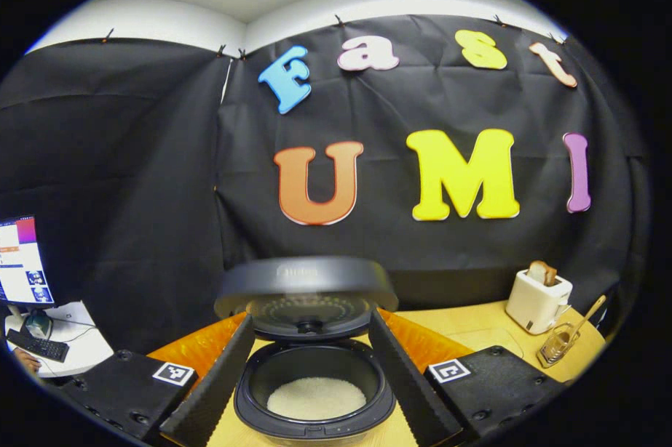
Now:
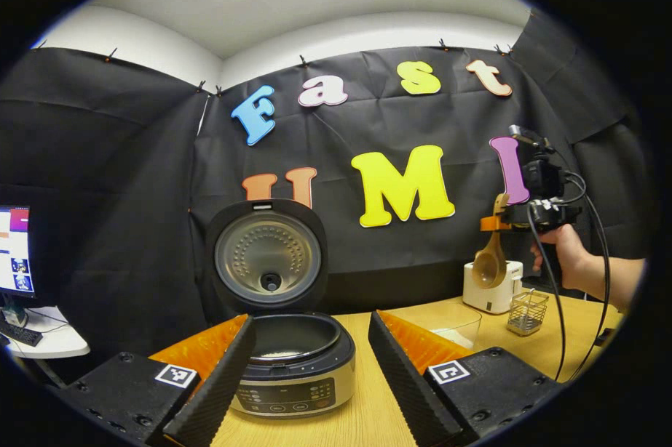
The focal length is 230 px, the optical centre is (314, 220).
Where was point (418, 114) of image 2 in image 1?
[484, 90]
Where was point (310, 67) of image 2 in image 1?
[349, 27]
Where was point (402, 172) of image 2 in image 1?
[467, 158]
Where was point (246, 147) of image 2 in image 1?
[278, 116]
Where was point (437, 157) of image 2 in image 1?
[508, 145]
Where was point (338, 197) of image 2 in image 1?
[389, 181]
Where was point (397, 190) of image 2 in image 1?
[460, 179]
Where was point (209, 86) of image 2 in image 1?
[231, 50]
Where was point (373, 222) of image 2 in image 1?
[428, 214]
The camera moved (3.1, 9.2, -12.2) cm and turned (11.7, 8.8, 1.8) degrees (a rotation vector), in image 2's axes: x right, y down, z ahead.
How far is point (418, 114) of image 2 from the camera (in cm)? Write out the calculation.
Same point in image 1: (484, 90)
Lens distortion: too large to triangulate
Estimated depth ≈ 70.4 cm
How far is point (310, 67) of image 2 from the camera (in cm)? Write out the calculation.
Same point in image 1: (349, 27)
Lens distortion: too large to triangulate
Estimated depth ≈ 87.5 cm
